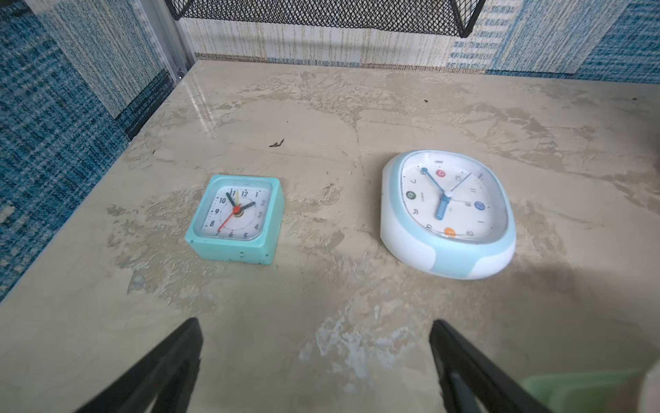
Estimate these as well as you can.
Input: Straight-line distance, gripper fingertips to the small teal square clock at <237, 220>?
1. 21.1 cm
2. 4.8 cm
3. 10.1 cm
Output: 3
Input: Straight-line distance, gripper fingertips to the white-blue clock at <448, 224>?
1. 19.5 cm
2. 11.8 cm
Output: 2
